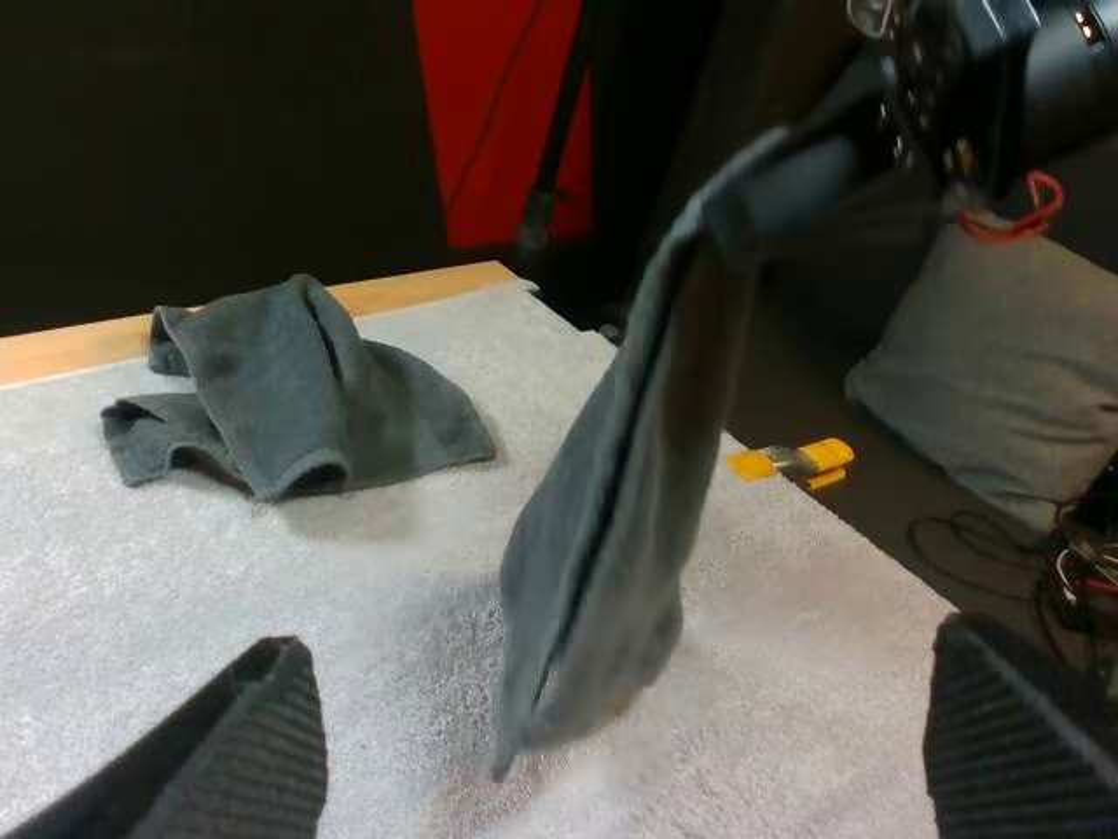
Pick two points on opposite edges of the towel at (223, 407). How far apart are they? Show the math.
Real size ≈ 21.8 cm
Edges: (104, 435), (422, 361)
Size in the image = √((422 − 104)² + (435 − 361)²) = 326 px
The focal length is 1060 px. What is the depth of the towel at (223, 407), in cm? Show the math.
Distance from the camera = focal length × real size / size in the image = 1060 × 21.8 / 326 = 70.9 cm
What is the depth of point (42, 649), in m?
0.512
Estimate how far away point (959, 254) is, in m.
1.281
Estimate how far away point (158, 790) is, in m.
0.073
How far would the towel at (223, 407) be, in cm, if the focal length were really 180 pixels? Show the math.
Distance from the camera = focal length × real size / size in the image = 180 × 21.8 / 326 = 12.0 cm
